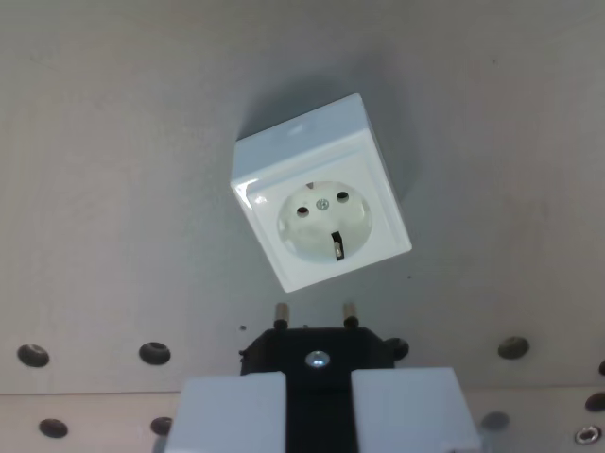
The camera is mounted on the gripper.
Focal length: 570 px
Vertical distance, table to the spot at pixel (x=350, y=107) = 0.6 inches.
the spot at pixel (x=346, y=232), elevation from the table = 1.4 inches.
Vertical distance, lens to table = 10.2 inches.
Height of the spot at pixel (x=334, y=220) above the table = 1.4 inches.
